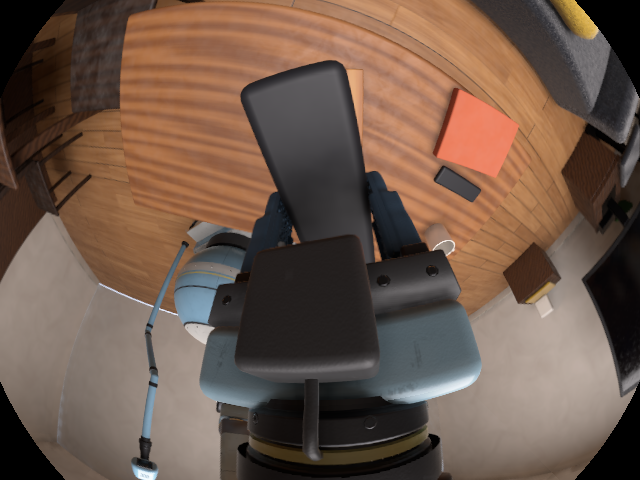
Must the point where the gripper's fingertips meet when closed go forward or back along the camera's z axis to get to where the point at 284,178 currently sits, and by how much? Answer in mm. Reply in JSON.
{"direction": "back", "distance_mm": 30}

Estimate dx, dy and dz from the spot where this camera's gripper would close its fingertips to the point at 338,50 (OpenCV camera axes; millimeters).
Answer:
(34, -370, 164)

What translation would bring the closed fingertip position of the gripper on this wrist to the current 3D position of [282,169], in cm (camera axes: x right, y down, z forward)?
(-2.7, -1.0, -3.5)

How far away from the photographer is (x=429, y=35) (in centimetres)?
51.7

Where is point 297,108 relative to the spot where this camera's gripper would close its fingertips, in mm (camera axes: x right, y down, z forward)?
(-17, -36, -60)

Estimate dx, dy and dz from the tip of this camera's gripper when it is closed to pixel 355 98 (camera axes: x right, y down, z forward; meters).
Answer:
(0.074, -0.284, 0.239)

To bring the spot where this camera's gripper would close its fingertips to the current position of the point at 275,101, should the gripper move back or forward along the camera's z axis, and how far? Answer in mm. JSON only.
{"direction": "back", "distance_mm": 64}

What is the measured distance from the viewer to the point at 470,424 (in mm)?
1751

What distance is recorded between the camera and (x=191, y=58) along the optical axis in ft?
0.96

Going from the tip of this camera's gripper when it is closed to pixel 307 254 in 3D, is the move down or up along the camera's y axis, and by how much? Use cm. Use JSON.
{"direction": "down", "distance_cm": 3.6}

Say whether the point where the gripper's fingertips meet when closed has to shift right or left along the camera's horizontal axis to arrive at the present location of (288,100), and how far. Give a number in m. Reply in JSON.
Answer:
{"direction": "left", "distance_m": 0.021}

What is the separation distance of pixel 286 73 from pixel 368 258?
151 millimetres

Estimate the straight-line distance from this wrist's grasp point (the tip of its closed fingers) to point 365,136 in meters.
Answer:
0.40

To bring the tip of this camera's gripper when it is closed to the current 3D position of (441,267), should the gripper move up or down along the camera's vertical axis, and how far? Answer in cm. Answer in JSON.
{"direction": "down", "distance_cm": 4.2}

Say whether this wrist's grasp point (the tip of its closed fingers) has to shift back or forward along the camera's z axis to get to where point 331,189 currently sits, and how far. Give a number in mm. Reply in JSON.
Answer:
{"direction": "back", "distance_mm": 24}

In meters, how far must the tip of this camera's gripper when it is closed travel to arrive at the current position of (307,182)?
0.03

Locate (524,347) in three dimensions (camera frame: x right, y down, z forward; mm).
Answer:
(2716, 1427, 1578)

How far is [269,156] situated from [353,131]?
0.05 metres

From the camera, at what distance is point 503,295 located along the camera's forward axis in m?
2.15

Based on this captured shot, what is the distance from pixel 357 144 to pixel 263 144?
5.4 centimetres
